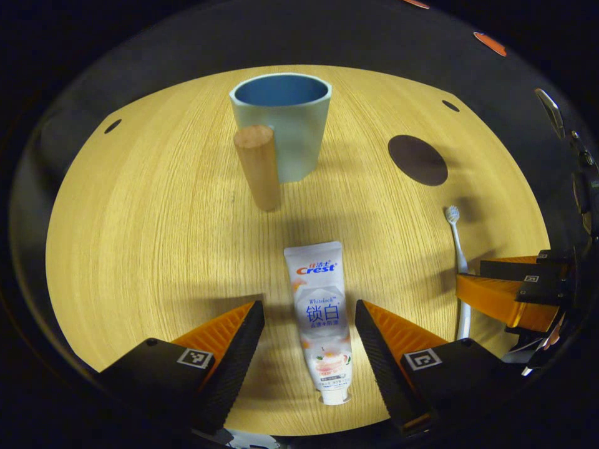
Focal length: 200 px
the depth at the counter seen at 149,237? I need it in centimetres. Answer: 19.1 centimetres
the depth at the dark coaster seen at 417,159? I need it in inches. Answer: 9.2 inches
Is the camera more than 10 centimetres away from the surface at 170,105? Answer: Yes
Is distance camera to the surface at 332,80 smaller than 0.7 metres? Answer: Yes
